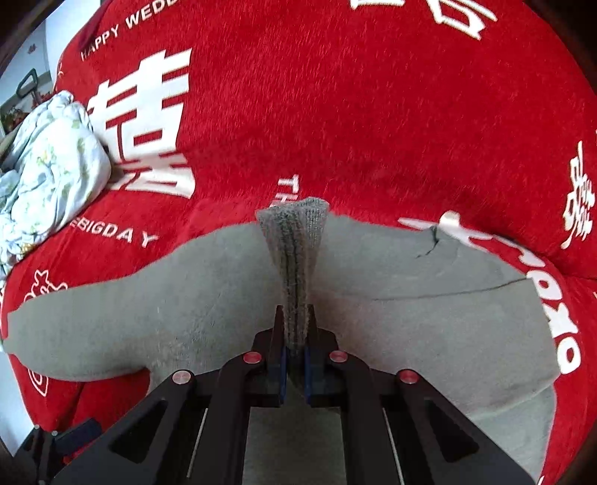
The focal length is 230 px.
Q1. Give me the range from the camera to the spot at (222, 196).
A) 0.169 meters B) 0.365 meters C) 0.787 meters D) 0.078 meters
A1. B

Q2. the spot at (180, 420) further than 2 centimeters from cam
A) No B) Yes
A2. B

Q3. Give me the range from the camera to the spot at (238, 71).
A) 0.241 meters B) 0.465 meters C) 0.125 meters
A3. A

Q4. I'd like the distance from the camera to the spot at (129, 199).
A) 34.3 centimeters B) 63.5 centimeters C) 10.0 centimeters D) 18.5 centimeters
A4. A

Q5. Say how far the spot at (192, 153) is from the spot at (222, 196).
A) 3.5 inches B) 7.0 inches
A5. A

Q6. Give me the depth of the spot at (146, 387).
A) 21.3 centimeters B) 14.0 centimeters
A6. B

